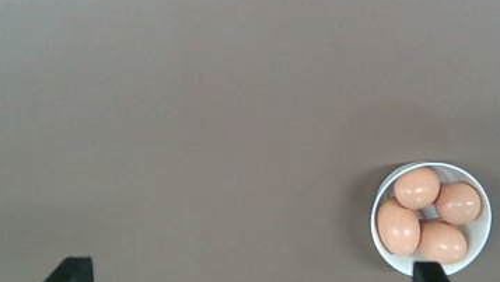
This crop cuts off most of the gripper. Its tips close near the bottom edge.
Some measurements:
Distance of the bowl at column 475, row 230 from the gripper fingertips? Around 422 mm, I'd say.
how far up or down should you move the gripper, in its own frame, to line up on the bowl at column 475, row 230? It's 134 mm down in the gripper's frame.
